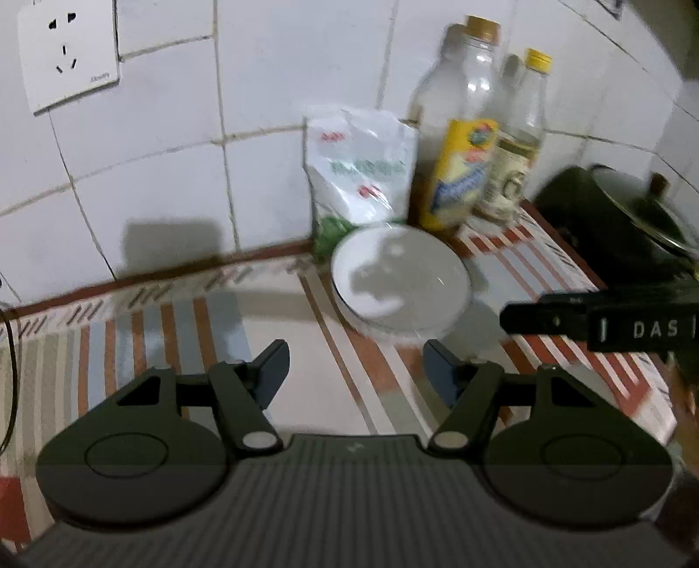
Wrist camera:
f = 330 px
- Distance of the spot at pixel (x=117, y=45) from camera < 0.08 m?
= no
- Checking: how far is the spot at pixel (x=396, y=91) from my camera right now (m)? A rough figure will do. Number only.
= 0.29
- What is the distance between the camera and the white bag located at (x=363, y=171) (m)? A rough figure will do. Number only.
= 0.31
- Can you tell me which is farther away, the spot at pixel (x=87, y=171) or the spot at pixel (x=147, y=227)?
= spot at pixel (x=147, y=227)
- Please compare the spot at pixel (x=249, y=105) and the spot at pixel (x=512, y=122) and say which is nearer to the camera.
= spot at pixel (x=249, y=105)
